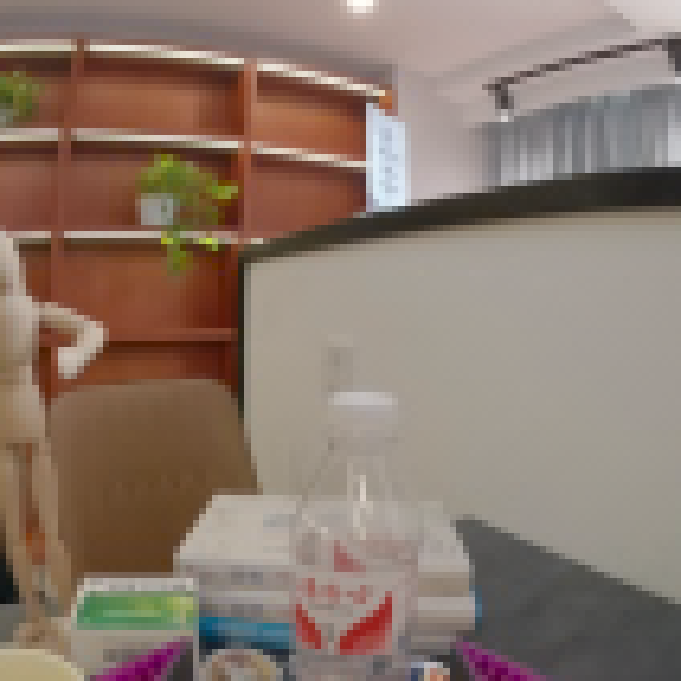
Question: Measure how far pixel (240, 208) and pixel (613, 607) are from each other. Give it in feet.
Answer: 7.3 ft

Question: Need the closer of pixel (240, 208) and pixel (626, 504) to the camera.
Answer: pixel (626, 504)

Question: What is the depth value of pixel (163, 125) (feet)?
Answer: 7.9 ft

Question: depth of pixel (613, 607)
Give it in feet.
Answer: 1.5 ft

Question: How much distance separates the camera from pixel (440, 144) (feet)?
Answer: 9.4 ft

